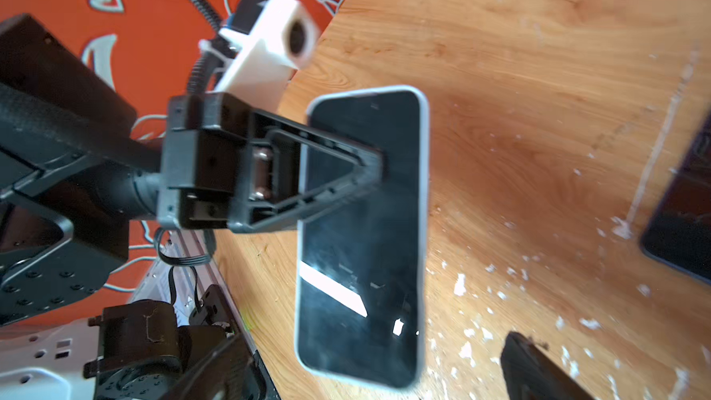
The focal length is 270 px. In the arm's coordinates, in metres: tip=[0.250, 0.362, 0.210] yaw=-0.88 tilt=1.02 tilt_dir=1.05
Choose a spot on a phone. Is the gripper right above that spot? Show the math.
Phone: pixel (360, 245)
Spot straight below the gripper: (421, 343)
Error right in the picture ≈ -0.023 m
Error up in the picture ≈ 0.045 m
Picture right, in the arm's axes = (cos(yaw), sin(yaw)) = (cos(-0.88), sin(-0.88)) = (0.637, -0.771)
Picture up, in the arm's axes = (-sin(yaw), cos(yaw)) = (0.771, 0.637)
Move = error right × picture right + error up × picture up = -0.023 × (0.637, -0.771) + 0.045 × (0.771, 0.637) = (0.020, 0.046) m
Target = tip + move = (0.250, 0.362) + (0.020, 0.046) = (0.270, 0.408) m
Distance to move = √(0.020² + 0.046²) = 0.050 m
Lined up (within 0.02 m)? 0.050 ≥ 0.02, so no
